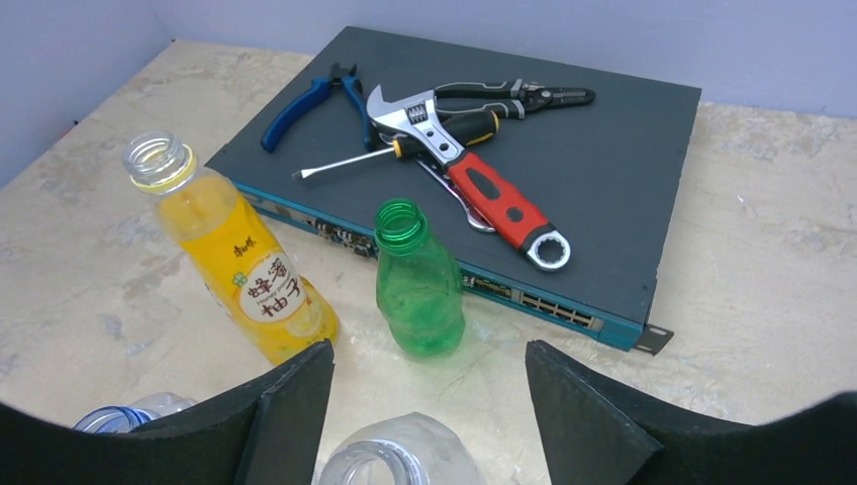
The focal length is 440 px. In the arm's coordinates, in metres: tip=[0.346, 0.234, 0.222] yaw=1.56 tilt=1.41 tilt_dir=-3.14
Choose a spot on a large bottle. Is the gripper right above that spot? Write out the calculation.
Large bottle: pixel (275, 305)
Spot straight below the gripper: (466, 479)
Error right in the image: about -0.112 m
Error up in the image: about 0.086 m
Image right, in the arm's axes = (cos(yaw), sin(yaw)) = (cos(1.56), sin(1.56)) = (0.011, 1.000)
Image up, in the arm's axes = (-sin(yaw), cos(yaw)) = (-1.000, 0.011)
Move = error right * image right + error up * image up = -0.112 * (0.011, 1.000) + 0.086 * (-1.000, 0.011) = (-0.087, -0.111) m
New position = tip + move = (0.346, 0.234) + (-0.087, -0.111) = (0.259, 0.123) m
Distance to move = sqrt((-0.087)^2 + (-0.111)^2) = 0.141 m
Lined up (within 0.02 m)? 0.141 >= 0.02, so no
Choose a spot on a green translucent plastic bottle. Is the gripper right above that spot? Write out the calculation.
Green translucent plastic bottle: pixel (417, 283)
Spot straight below the gripper: (466, 479)
Error right in the image: about -0.017 m
Error up in the image: about 0.088 m
Image right, in the arm's axes = (cos(yaw), sin(yaw)) = (cos(1.56), sin(1.56)) = (0.011, 1.000)
Image up, in the arm's axes = (-sin(yaw), cos(yaw)) = (-1.000, 0.011)
Move = error right * image right + error up * image up = -0.017 * (0.011, 1.000) + 0.088 * (-1.000, 0.011) = (-0.088, -0.016) m
New position = tip + move = (0.346, 0.234) + (-0.088, -0.016) = (0.258, 0.218) m
Distance to move = sqrt((-0.088)^2 + (-0.016)^2) = 0.089 m
Lined up (within 0.02 m)? 0.089 >= 0.02, so no
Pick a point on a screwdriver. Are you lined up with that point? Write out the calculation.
Screwdriver: pixel (471, 126)
Spot straight below the gripper: (466, 479)
Error right in the image: about 0.027 m
Error up in the image: about 0.282 m
Image right, in the arm's axes = (cos(yaw), sin(yaw)) = (cos(1.56), sin(1.56)) = (0.011, 1.000)
Image up, in the arm's axes = (-sin(yaw), cos(yaw)) = (-1.000, 0.011)
Move = error right * image right + error up * image up = 0.027 * (0.011, 1.000) + 0.282 * (-1.000, 0.011) = (-0.282, 0.030) m
New position = tip + move = (0.346, 0.234) + (-0.282, 0.030) = (0.064, 0.264) m
Distance to move = sqrt((-0.282)^2 + 0.030^2) = 0.284 m
Lined up (within 0.02 m)? 0.284 >= 0.02, so no
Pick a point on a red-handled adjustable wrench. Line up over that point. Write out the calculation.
Red-handled adjustable wrench: pixel (405, 116)
Spot straight below the gripper: (466, 479)
Error right in the image: about -0.034 m
Error up in the image: about 0.294 m
Image right, in the arm's axes = (cos(yaw), sin(yaw)) = (cos(1.56), sin(1.56)) = (0.011, 1.000)
Image up, in the arm's axes = (-sin(yaw), cos(yaw)) = (-1.000, 0.011)
Move = error right * image right + error up * image up = -0.034 * (0.011, 1.000) + 0.294 * (-1.000, 0.011) = (-0.294, -0.031) m
New position = tip + move = (0.346, 0.234) + (-0.294, -0.031) = (0.052, 0.203) m
Distance to move = sqrt((-0.294)^2 + (-0.031)^2) = 0.296 m
Lined up before moving (within 0.02 m)? 0.296 >= 0.02, so no
